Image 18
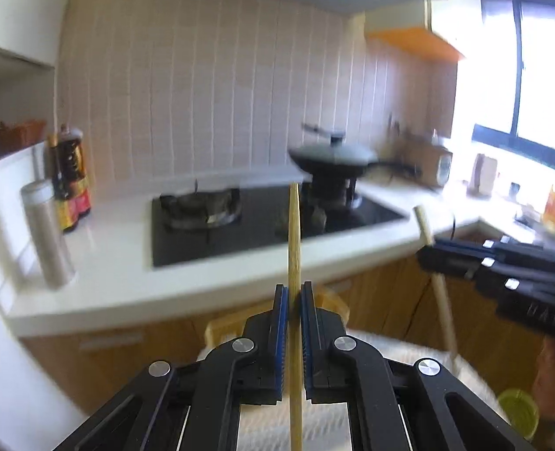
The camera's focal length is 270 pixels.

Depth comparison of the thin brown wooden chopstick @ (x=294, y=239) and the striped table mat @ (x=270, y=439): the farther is the striped table mat.
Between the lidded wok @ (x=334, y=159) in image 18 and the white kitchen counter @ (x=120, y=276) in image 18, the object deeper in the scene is the lidded wok.
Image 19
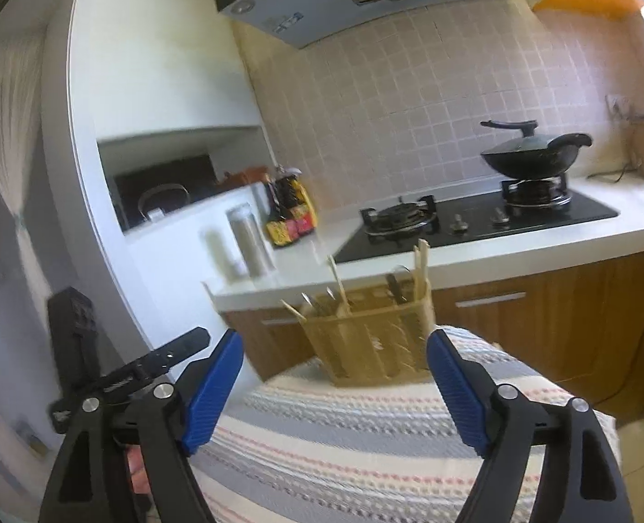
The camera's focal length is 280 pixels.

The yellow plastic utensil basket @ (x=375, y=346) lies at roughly 14.7 in from the camera.
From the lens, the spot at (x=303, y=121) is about 41.4 in away.
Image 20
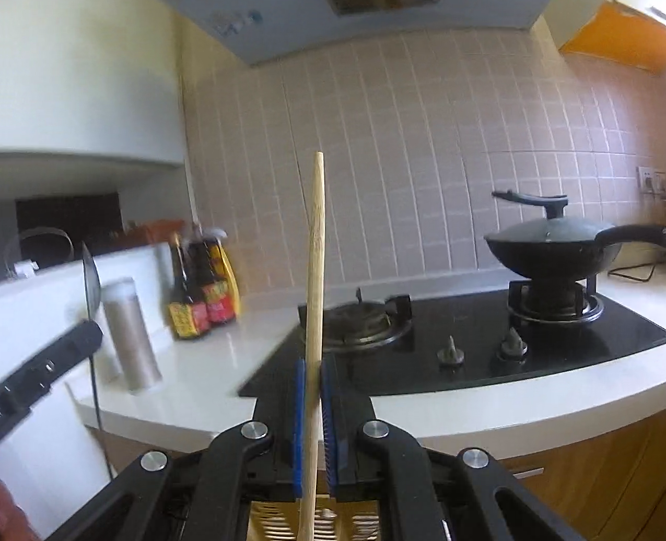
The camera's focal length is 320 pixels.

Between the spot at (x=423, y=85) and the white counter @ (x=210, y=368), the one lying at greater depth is the spot at (x=423, y=85).
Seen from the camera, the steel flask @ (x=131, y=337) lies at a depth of 18.2 in.
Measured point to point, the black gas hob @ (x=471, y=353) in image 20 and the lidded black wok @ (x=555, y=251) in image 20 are 8.5 in apart.
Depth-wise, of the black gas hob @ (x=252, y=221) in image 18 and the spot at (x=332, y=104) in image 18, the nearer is the black gas hob @ (x=252, y=221) in image 18.
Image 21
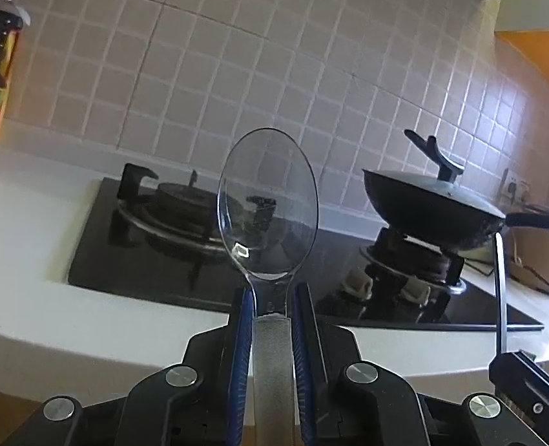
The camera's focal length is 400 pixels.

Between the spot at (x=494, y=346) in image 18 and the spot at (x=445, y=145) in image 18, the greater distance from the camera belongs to the spot at (x=445, y=145) in image 18.
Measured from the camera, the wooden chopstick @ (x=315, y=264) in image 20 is 5.5 in away.
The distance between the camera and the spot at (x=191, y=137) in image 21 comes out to 30.9 in.
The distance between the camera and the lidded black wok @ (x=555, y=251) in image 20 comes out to 16.9 in.
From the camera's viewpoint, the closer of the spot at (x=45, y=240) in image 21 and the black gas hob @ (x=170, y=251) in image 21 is the spot at (x=45, y=240) in image 21.
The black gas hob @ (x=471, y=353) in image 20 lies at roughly 17.7 in from the camera.
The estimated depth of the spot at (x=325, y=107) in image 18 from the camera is 41.4 in.
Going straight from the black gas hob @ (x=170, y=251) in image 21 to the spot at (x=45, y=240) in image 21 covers 5.6 in.
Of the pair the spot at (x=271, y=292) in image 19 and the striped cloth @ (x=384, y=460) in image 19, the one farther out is the spot at (x=271, y=292) in image 19.
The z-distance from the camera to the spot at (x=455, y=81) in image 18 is 42.2 in.
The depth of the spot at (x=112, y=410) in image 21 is 3.0 in.
